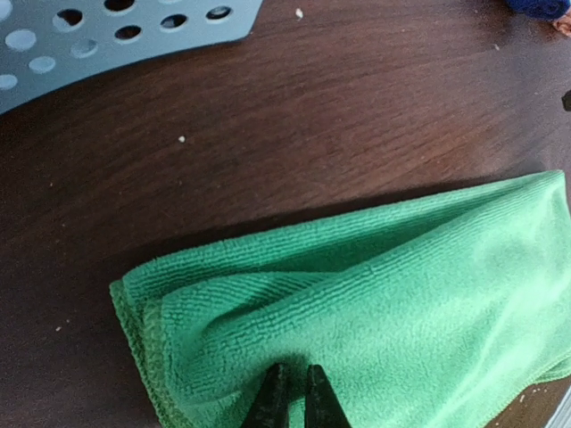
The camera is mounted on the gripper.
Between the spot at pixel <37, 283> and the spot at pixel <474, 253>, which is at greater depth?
the spot at pixel <474, 253>
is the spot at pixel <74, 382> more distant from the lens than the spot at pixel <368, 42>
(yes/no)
no
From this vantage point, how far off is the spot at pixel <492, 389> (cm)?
13.0 cm
